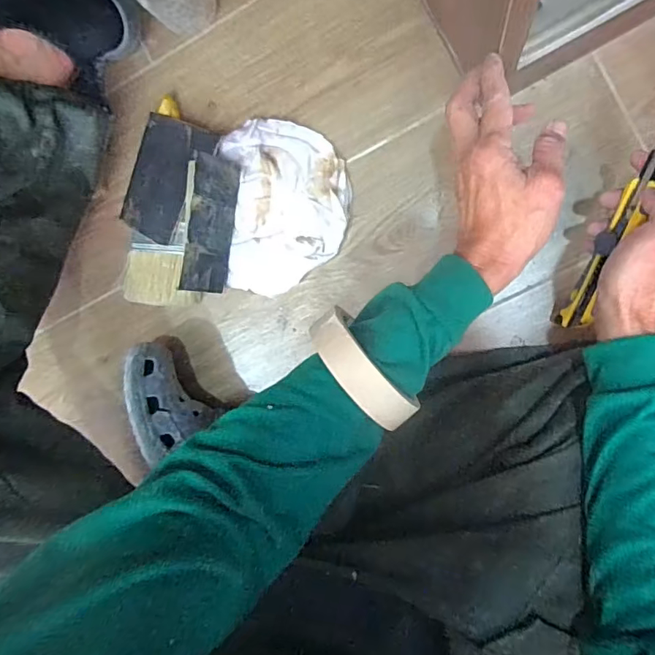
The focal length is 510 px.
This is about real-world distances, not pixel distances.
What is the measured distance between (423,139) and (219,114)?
0.731 feet

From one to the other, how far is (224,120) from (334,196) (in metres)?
0.150

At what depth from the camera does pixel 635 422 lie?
1.115 feet

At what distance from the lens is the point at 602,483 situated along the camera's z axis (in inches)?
14.15

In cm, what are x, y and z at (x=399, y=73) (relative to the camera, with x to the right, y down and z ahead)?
(7.4, -25.8, 48.6)

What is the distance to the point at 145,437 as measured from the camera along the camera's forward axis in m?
0.499

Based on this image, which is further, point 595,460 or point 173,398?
point 173,398

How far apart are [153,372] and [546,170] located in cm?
39.0

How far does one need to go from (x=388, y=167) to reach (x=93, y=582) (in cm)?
41.4

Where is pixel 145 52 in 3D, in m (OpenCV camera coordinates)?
(-0.197, -0.303, 0.545)

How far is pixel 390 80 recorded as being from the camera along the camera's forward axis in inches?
19.33

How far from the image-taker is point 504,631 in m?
0.394

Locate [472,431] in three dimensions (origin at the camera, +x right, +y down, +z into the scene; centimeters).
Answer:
(12.7, 8.6, 44.0)

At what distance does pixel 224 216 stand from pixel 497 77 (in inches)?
11.64

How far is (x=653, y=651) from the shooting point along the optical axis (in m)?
0.315

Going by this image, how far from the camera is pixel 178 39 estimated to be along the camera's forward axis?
1.756 ft

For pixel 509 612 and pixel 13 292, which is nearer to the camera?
pixel 509 612

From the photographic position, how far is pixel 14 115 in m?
0.460

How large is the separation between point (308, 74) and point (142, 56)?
18.6cm

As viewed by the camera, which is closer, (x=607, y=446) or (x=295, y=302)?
(x=607, y=446)

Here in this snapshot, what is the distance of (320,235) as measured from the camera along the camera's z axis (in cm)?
52.1

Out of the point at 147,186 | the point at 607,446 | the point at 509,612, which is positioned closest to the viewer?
the point at 607,446

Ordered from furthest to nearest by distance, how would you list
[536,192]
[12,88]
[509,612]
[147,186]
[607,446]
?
[147,186] → [12,88] → [509,612] → [607,446] → [536,192]
